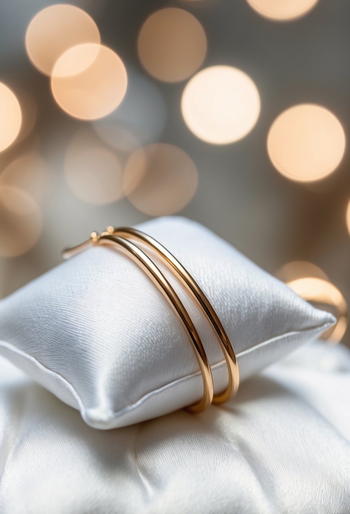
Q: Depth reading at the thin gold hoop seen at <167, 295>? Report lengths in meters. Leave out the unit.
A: 0.188
